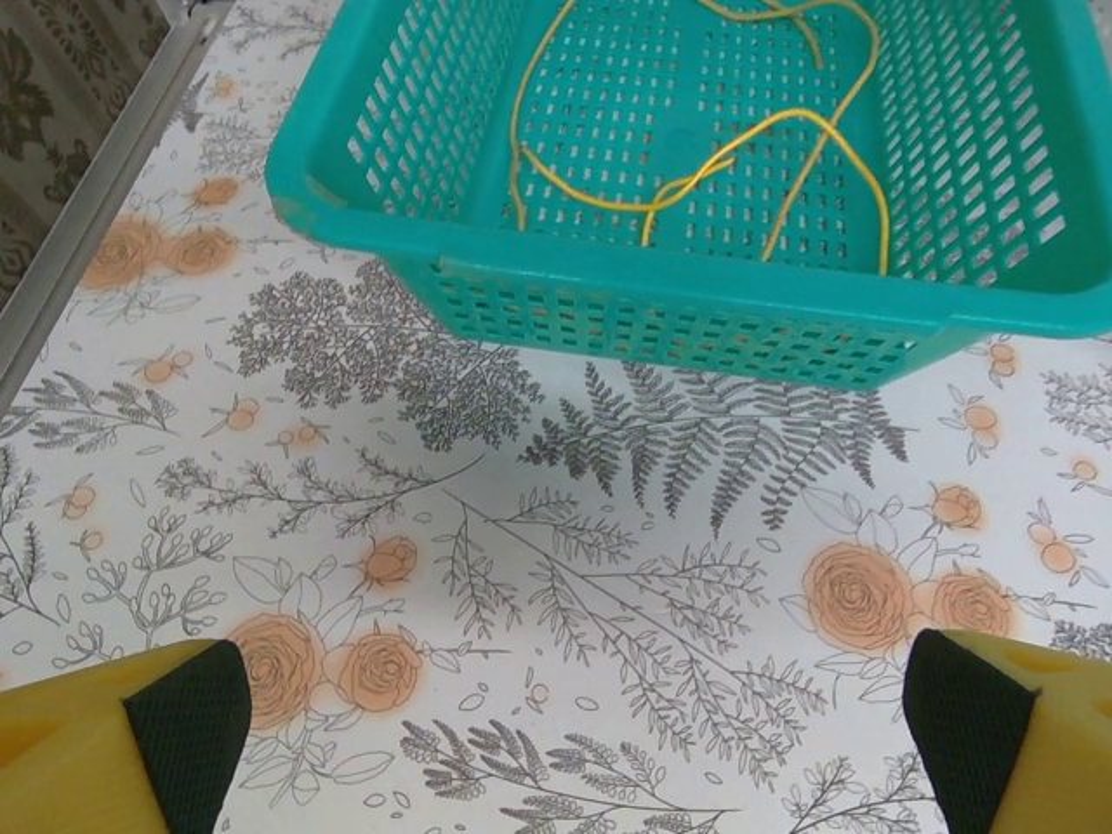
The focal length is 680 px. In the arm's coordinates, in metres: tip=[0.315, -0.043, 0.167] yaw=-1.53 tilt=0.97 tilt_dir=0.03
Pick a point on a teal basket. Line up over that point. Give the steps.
Teal basket: pixel (979, 122)
Spot straight below the gripper: (565, 743)
Gap right in the image ≈ 0.163 m
Gap up in the image ≈ 0.214 m
Image right, in the arm's axes = (cos(yaw), sin(yaw)) = (cos(-1.53), sin(-1.53)) = (0.041, -0.999)
Image up, in the arm's axes = (-sin(yaw), cos(yaw)) = (0.999, 0.041)
Move = gap right * image right + gap up * image up = 0.163 * (0.041, -0.999) + 0.214 * (0.999, 0.041) = (0.220, -0.154) m
New position = tip + move = (0.315, -0.043) + (0.220, -0.154) = (0.535, -0.197) m
Distance to move = sqrt(0.220^2 + (-0.154)^2) = 0.269 m
Lined up to begin with (within 0.02 m)? 0.269 >= 0.02, so no
